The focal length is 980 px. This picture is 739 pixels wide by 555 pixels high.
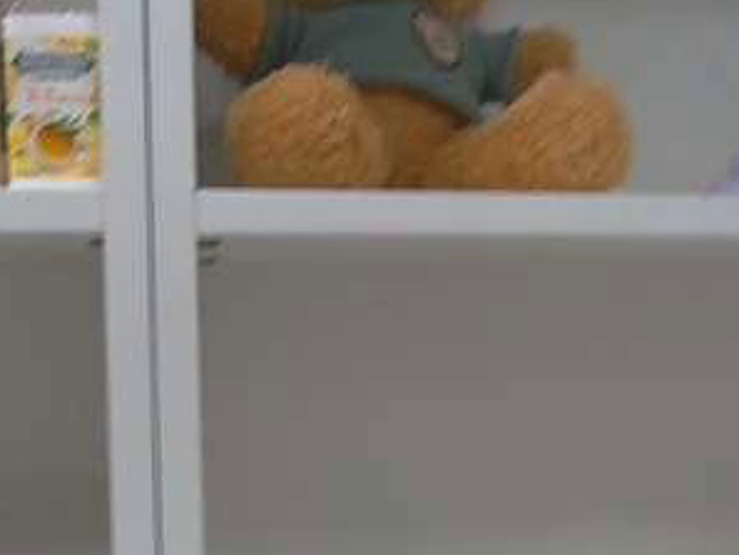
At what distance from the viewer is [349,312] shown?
661mm

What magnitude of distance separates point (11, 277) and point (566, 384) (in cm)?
38.0

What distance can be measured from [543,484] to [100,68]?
425 mm

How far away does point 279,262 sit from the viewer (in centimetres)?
64.0

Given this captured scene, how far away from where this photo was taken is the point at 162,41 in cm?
41.2

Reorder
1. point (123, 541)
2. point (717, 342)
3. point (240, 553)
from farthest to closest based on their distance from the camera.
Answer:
point (717, 342) > point (240, 553) > point (123, 541)

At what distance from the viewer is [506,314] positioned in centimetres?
67.7

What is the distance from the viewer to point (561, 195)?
478 mm

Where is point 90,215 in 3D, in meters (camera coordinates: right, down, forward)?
(-0.115, -0.025, 0.403)

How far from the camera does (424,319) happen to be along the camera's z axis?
66.8cm

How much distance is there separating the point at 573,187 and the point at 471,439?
0.249 m

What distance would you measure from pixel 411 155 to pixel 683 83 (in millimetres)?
274

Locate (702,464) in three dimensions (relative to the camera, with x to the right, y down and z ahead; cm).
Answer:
(24.2, 13.6, 69.8)

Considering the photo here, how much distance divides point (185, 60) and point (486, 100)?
0.727 feet

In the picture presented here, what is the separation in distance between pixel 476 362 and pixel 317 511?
0.493ft

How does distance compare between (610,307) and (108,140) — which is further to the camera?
(610,307)

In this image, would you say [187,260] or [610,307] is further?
[610,307]

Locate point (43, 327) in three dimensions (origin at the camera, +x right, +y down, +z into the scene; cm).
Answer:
(-21.0, 3.3, 62.5)

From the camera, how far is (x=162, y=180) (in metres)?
0.409

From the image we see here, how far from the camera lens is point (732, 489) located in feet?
2.301

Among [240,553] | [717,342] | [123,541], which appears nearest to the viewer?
[123,541]

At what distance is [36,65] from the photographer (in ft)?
1.423

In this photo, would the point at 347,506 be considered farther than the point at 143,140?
Yes
